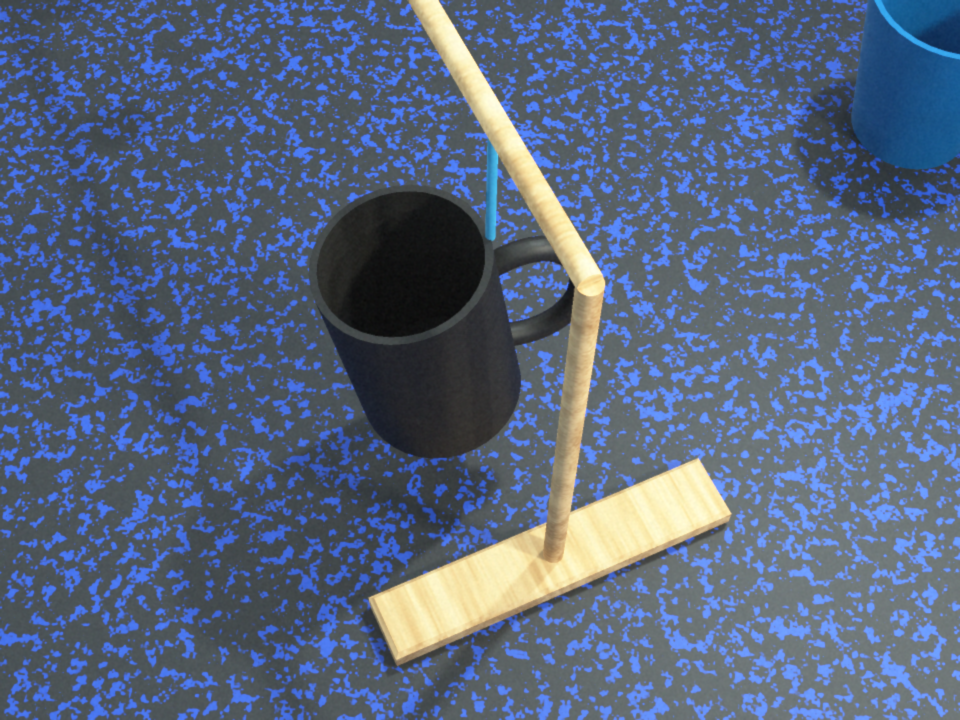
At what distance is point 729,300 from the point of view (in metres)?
0.71

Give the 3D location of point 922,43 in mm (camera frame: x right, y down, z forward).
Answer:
(202, -144, 663)

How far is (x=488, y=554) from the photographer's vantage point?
626mm

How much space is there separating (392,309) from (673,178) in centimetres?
20.2

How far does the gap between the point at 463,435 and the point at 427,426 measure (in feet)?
0.06

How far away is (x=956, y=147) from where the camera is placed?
736 millimetres

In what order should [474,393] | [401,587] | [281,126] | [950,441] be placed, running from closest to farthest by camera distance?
[474,393] → [401,587] → [950,441] → [281,126]

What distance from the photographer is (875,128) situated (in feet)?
2.41

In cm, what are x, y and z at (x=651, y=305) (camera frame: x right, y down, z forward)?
(8.3, -2.6, 70.5)

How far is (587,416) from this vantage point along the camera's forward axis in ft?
2.21

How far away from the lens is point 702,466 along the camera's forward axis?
2.133ft

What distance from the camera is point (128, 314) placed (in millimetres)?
700

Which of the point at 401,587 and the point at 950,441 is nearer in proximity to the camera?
the point at 401,587

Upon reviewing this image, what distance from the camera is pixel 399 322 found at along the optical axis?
24.56 inches

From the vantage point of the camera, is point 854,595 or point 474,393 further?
point 854,595

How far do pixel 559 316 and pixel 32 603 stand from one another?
0.26 metres

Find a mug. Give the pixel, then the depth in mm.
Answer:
[416, 287], 606 mm

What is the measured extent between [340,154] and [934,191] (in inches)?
11.99
